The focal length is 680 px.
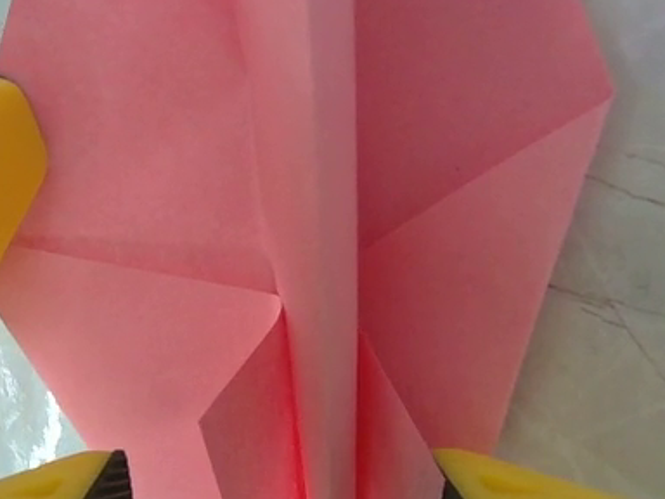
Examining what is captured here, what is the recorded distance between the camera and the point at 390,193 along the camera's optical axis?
0.10 metres

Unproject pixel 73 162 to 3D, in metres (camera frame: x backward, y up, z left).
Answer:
(-0.104, 0.014, 0.041)

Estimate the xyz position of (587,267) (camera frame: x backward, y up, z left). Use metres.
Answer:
(-0.094, -0.002, -0.034)

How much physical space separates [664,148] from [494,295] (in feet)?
0.09

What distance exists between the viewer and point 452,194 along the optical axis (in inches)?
3.87

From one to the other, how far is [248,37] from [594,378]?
6.7cm

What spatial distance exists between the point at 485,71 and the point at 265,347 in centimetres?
5.2

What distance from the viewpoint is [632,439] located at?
9.6 centimetres

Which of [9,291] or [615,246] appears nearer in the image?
[615,246]

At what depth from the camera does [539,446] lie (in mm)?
103

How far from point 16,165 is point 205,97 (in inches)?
1.16

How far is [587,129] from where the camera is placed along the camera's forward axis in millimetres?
90

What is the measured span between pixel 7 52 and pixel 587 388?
98mm

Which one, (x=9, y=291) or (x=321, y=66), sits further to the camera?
(x=9, y=291)

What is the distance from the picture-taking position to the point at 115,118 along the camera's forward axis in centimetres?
10.2

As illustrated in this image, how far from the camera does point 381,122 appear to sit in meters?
0.10

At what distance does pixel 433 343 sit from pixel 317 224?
1.07 inches

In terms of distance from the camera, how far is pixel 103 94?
0.10m

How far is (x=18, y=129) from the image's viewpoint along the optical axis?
0.309 ft

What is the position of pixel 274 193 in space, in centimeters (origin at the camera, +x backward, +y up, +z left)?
(-10.1, 0.8, 0.9)
